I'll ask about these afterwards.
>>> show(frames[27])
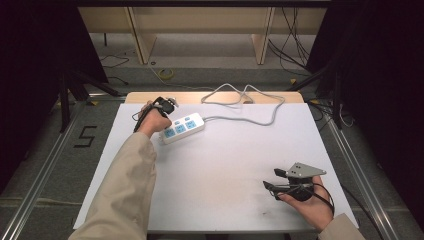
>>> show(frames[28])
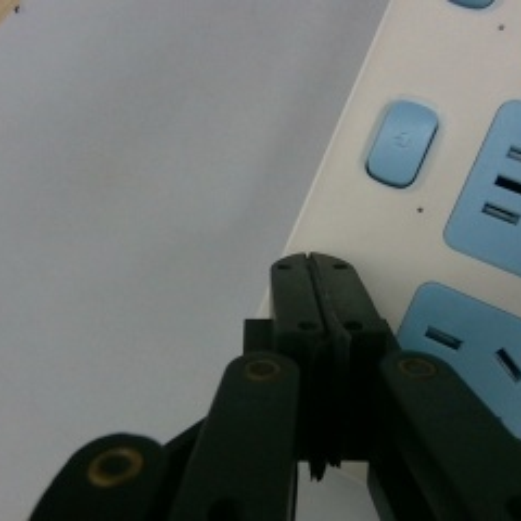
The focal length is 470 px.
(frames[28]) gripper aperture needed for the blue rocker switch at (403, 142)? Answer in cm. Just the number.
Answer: 1.1
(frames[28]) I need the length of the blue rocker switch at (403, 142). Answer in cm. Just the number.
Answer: 1.8
